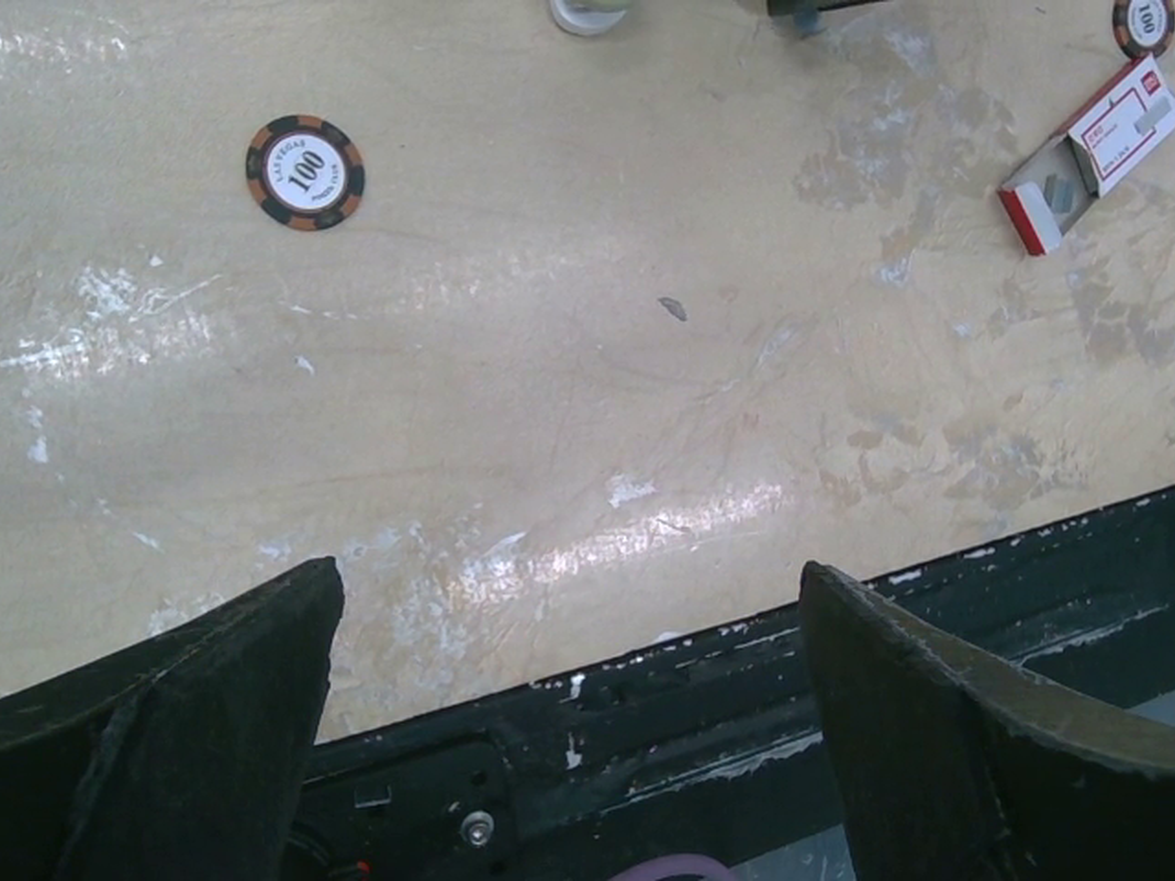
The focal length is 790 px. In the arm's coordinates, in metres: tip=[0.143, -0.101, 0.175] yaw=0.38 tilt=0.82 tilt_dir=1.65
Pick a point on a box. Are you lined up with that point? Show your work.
Box: at (1117, 129)
Going straight down, the gripper lands at: (454, 481)
Error right in the image ≈ 0.321 m
Error up in the image ≈ 0.167 m
Image right, in the arm's axes = (cos(yaw), sin(yaw)) = (cos(0.38), sin(0.38)) = (0.929, 0.371)
Image up, in the arm's axes = (-sin(yaw), cos(yaw)) = (-0.371, 0.929)
Move = error right × image right + error up × image up = 0.321 × (0.929, 0.371) + 0.167 × (-0.371, 0.929) = (0.236, 0.274) m
Target = tip + move = (0.143, -0.101) + (0.236, 0.274) = (0.379, 0.173) m
Distance to move = √(0.236² + 0.274²) = 0.362 m
Lined up (within 0.02 m)? 0.362 ≥ 0.02, so no
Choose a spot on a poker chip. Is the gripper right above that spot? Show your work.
Poker chip: at (305, 175)
Going straight down, the gripper lands at: (454, 481)
Error right in the image ≈ -0.053 m
Error up in the image ≈ 0.112 m
Image right, in the arm's axes = (cos(yaw), sin(yaw)) = (cos(0.38), sin(0.38)) = (0.929, 0.371)
Image up, in the arm's axes = (-sin(yaw), cos(yaw)) = (-0.371, 0.929)
Move = error right × image right + error up × image up = -0.053 × (0.929, 0.371) + 0.112 × (-0.371, 0.929) = (-0.091, 0.084) m
Target = tip + move = (0.143, -0.101) + (-0.091, 0.084) = (0.052, -0.017) m
Distance to move = √((-0.091)² + 0.084²) = 0.124 m
Lined up (within 0.02 m)? 0.124 ≥ 0.02, so no
